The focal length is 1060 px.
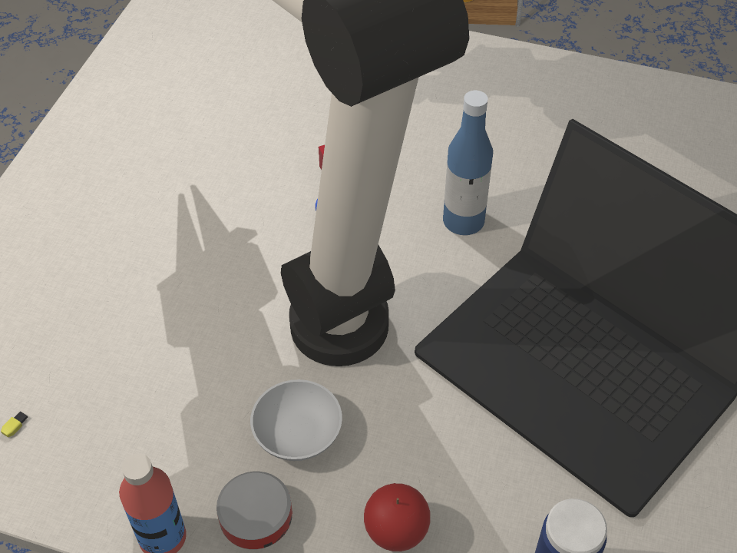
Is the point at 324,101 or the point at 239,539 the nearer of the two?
the point at 239,539

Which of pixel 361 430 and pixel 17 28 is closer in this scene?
pixel 361 430

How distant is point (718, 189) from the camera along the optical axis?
5.092 feet

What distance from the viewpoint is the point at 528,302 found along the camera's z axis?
1409 mm

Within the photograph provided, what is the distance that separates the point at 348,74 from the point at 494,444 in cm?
58.1

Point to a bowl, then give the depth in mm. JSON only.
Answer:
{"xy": [295, 419], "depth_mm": 1310}

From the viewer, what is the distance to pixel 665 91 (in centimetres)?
168.3

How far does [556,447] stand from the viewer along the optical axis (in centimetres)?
127.6

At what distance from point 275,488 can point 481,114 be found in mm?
529

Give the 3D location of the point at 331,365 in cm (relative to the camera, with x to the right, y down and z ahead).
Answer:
(-4.8, 11.4, 135.8)

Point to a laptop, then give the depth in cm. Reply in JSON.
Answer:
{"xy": [605, 322], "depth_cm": 138.8}

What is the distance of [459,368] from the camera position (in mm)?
1347

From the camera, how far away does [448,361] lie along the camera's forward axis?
4.440 feet

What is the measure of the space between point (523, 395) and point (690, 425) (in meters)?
0.204

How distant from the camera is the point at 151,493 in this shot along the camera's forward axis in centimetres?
110.4

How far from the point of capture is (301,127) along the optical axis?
163.7 centimetres

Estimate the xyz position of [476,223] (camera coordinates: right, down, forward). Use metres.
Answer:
(0.151, -0.075, 1.485)

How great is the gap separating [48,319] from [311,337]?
1.180 ft

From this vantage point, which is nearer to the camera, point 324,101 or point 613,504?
point 613,504
